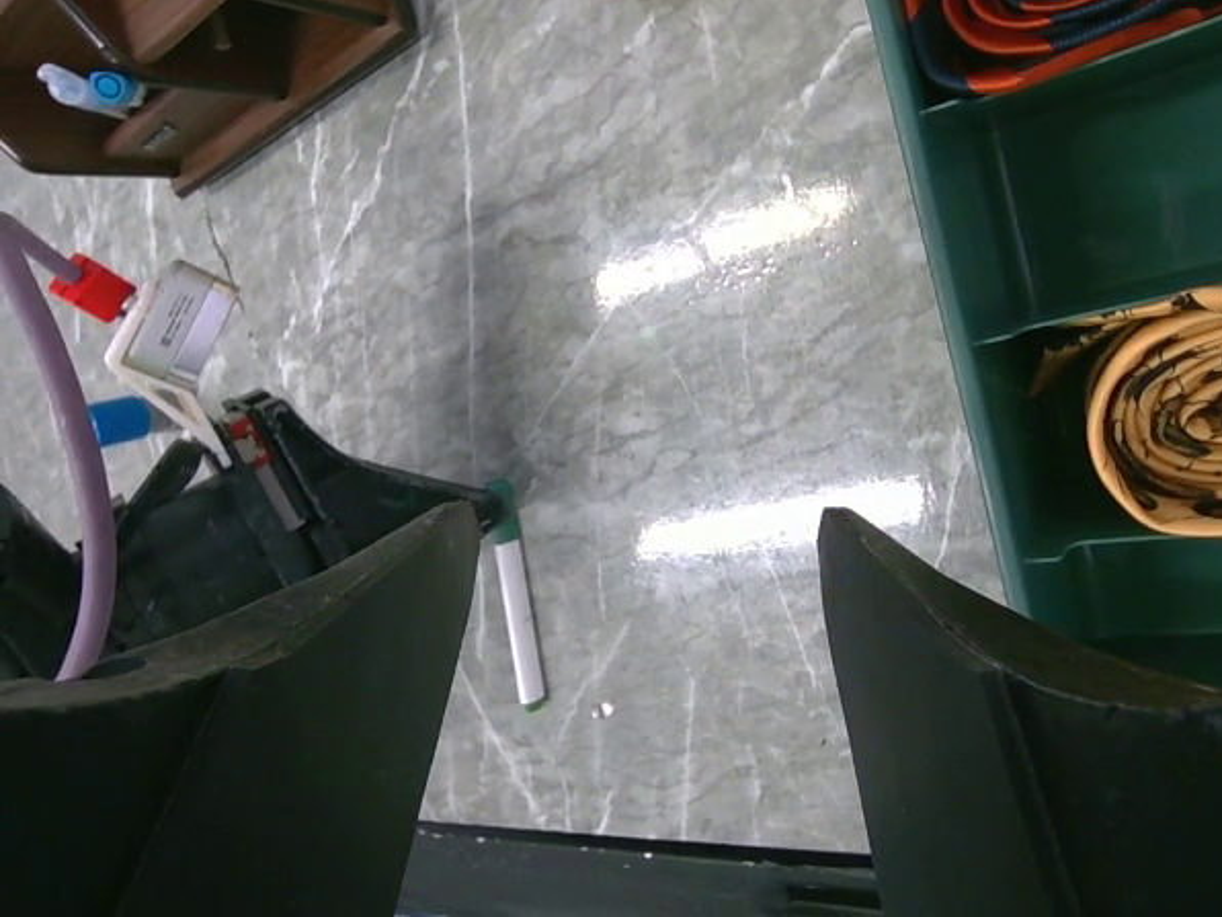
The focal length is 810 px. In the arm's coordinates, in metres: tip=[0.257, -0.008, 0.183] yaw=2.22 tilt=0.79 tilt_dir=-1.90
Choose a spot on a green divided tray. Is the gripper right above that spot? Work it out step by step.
Green divided tray: pixel (1132, 179)
Spot straight below the gripper: (896, 370)
Offset right in the image ≈ 0.069 m
Offset up in the image ≈ 0.066 m
Image right, in the arm's axes = (cos(yaw), sin(yaw)) = (cos(2.22), sin(2.22)) = (-0.605, 0.797)
Image up, in the arm's axes = (-sin(yaw), cos(yaw)) = (-0.797, -0.605)
Move = offset right × image right + offset up × image up = 0.069 × (-0.605, 0.797) + 0.066 × (-0.797, -0.605) = (-0.094, 0.015) m
Target = tip + move = (0.257, -0.008) + (-0.094, 0.015) = (0.163, 0.007) m
Distance to move = √((-0.094)² + 0.015²) = 0.095 m
Lined up (within 0.02 m)? 0.095 ≥ 0.02, so no
